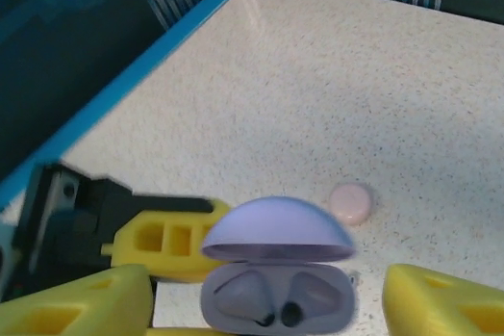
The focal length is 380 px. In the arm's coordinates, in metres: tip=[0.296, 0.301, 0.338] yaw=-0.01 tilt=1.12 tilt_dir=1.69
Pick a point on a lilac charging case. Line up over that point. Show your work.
Lilac charging case: pixel (278, 299)
Spot straight below the gripper: (285, 305)
Error right in the image ~ -0.001 m
Error up in the image ~ 0.002 m
Image right, in the arm's axes = (cos(yaw), sin(yaw)) = (cos(-0.01), sin(-0.01)) = (1.000, -0.010)
Image up, in the arm's axes = (-sin(yaw), cos(yaw)) = (0.010, 1.000)
Move = error right * image right + error up * image up = -0.001 * (1.000, -0.010) + 0.002 * (0.010, 1.000) = (-0.001, 0.002) m
Target = tip + move = (0.296, 0.301) + (-0.001, 0.002) = (0.295, 0.303) m
Distance to move = sqrt((-0.001)**2 + 0.002**2) = 0.002 m
Already lined up (within 0.02 m)? 0.002 < 0.02, so yes
